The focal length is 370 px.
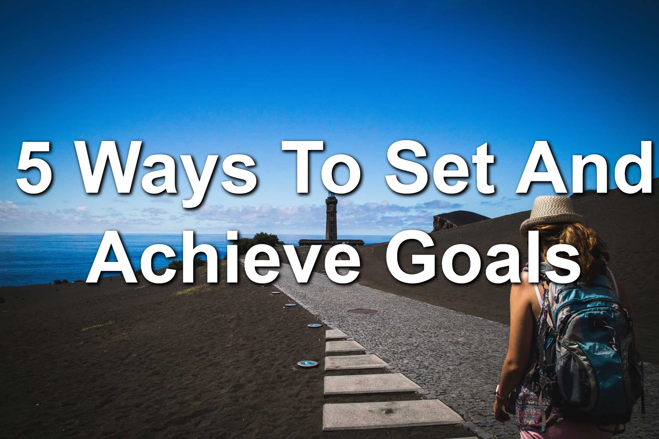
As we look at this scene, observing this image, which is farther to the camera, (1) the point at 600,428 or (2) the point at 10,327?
(2) the point at 10,327

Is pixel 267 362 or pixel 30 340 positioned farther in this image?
pixel 30 340

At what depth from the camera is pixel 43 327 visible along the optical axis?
42.9 ft

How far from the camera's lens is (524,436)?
6.19 ft

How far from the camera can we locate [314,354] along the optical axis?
6574mm

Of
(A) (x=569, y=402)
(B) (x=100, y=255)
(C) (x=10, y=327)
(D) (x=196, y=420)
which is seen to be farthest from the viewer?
(C) (x=10, y=327)

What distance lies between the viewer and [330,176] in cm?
752

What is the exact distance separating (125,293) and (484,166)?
2108 centimetres

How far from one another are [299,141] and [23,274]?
70.9 meters

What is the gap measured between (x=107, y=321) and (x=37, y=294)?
2043cm

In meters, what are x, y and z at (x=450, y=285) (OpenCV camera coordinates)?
(5.79, 3.19, 17.58)

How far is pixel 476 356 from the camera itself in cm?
623

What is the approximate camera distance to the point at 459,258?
25281 mm

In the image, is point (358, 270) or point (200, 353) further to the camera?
point (358, 270)

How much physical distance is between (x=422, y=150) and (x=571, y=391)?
20.9ft

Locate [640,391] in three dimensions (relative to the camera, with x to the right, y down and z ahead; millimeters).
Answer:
(1381, 763, 1615)

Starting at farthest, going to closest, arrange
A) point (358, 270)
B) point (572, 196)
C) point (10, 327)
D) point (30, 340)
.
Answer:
point (572, 196) > point (358, 270) > point (10, 327) > point (30, 340)

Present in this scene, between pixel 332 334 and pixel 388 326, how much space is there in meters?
1.49

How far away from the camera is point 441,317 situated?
9594 mm

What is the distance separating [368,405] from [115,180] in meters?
6.08

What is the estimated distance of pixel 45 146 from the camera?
7113 mm

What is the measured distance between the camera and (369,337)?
24.3ft

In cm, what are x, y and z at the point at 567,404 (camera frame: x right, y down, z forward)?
(102, 80, 157)
